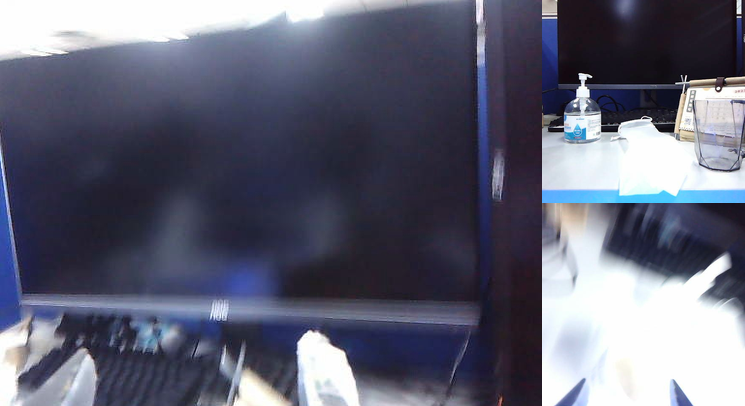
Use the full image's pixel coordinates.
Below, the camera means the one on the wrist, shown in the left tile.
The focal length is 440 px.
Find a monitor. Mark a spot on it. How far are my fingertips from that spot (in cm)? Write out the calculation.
Where the fingertips would meet: pixel (196, 354), depth ≈ 9.6 cm
Monitor: pixel (233, 164), depth ≈ 55.6 cm
Forward = object depth - fingertip depth = 55.6 - 9.6 = 46.0 cm
Right of the fingertips ≈ 0.4 cm
Down from the fingertips ≈ -6.1 cm
Total distance = √(forward² + right² + down²) = √(46.0² + 0.4² + (-6.1)²) = 46.4 cm
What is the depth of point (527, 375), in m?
0.455
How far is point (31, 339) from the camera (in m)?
0.788
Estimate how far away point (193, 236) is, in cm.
58.1
